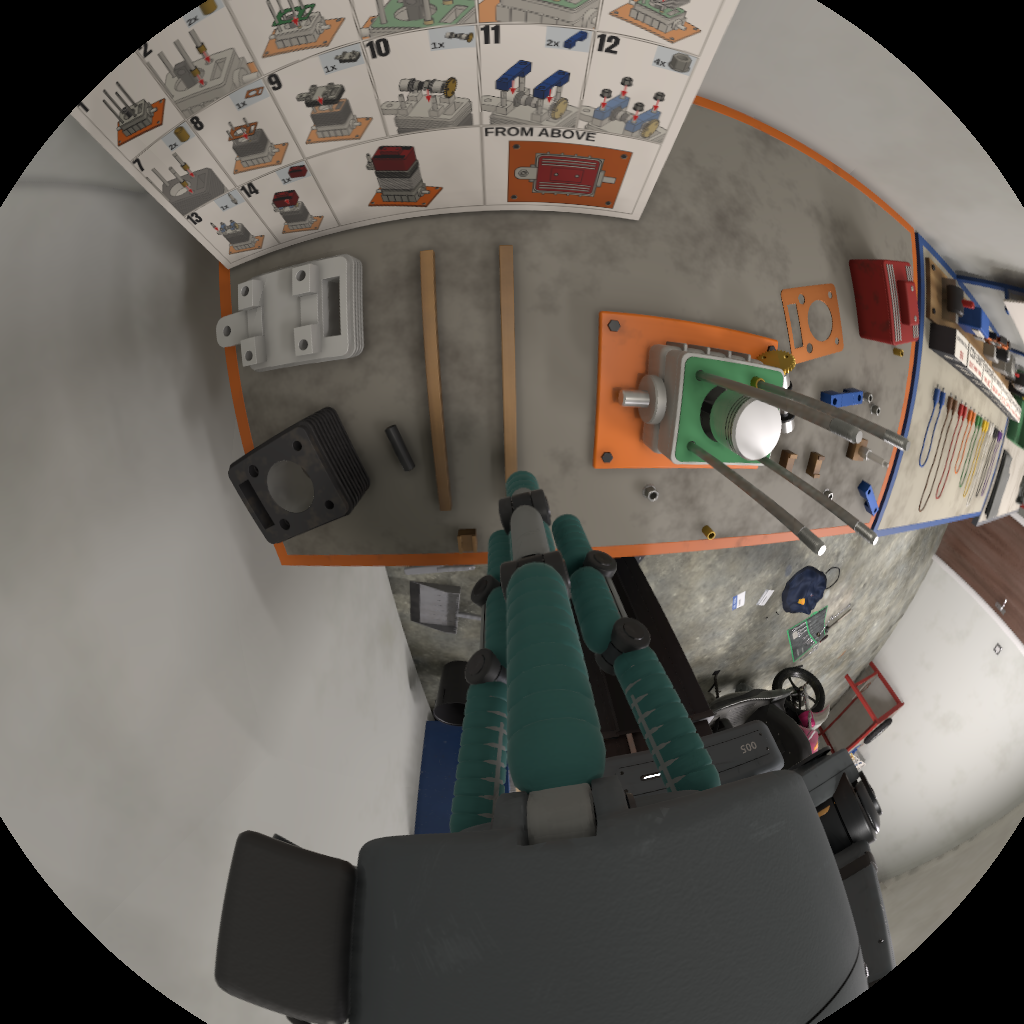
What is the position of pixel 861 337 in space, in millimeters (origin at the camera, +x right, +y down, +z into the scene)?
(481, -240, 282)

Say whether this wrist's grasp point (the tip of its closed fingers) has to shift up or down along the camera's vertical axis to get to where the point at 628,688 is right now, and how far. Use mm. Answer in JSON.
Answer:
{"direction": "down", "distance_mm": 49}

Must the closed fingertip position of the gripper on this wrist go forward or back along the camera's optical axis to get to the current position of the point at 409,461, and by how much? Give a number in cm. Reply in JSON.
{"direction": "forward", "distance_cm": 17.1}

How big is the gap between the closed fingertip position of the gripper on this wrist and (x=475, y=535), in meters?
0.216

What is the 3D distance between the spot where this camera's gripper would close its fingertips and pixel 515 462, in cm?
18.5

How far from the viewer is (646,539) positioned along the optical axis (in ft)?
1.368

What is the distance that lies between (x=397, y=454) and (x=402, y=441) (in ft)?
0.046

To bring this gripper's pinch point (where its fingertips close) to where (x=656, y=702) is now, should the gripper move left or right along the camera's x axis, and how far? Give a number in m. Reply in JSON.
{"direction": "right", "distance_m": 0.034}

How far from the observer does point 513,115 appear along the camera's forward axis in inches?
5.38

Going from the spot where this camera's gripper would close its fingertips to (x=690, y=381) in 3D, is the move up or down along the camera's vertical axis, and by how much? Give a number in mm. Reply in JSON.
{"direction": "up", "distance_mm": 115}

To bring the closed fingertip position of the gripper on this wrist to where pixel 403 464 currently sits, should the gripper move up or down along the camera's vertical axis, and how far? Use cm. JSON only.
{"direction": "up", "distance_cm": 5.7}

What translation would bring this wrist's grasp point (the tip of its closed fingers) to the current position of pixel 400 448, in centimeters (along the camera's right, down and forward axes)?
(-12.0, -7.2, 16.3)

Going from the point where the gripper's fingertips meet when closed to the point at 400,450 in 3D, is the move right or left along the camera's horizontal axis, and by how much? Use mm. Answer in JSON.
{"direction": "left", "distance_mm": 120}

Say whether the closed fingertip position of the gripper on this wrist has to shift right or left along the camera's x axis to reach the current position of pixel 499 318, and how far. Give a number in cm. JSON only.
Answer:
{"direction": "left", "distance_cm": 2.2}

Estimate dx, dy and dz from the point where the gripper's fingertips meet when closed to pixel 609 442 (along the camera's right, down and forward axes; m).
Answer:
(0.088, -0.079, 0.173)

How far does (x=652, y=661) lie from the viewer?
107 millimetres

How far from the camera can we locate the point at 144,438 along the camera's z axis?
0.298 m

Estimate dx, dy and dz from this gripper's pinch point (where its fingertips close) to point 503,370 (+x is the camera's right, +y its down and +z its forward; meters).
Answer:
(-0.018, -0.137, 0.133)

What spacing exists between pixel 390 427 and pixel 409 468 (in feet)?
0.151
